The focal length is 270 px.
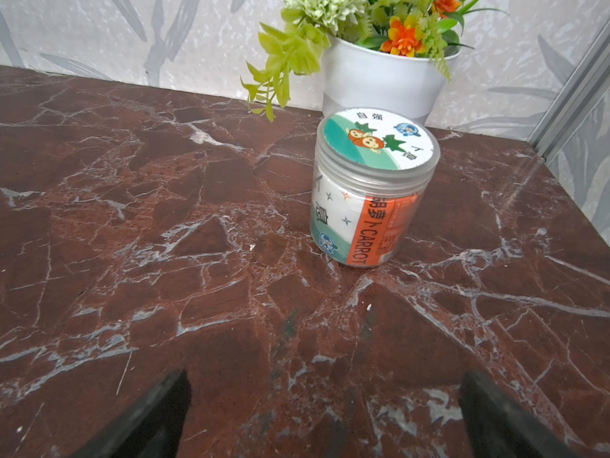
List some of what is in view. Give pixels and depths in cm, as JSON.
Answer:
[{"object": "white flower pot", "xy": [380, 79], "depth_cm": 21.8}, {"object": "carrot-labelled jar", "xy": [372, 199], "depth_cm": 17.3}]

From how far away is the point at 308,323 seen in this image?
19.1 centimetres

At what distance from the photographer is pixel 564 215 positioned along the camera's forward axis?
0.281 metres

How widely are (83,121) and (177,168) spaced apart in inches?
5.62

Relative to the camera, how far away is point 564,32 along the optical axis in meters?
0.327

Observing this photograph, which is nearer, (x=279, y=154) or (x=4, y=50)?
(x=279, y=154)

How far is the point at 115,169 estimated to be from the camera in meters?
0.280

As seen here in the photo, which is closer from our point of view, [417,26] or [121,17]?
[417,26]

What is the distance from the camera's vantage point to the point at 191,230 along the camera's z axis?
23.7 centimetres

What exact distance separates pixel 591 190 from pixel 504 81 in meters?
0.179

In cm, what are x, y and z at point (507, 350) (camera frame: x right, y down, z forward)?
(14.1, 8.0, 18.5)

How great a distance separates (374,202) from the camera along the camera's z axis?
0.174 m

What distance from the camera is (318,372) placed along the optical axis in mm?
171

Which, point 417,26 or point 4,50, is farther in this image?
point 4,50

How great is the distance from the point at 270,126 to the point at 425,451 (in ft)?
1.086

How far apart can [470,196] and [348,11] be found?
0.211 metres

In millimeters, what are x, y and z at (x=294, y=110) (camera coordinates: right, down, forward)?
(-14, -155, 385)

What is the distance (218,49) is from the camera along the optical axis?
1.297 feet
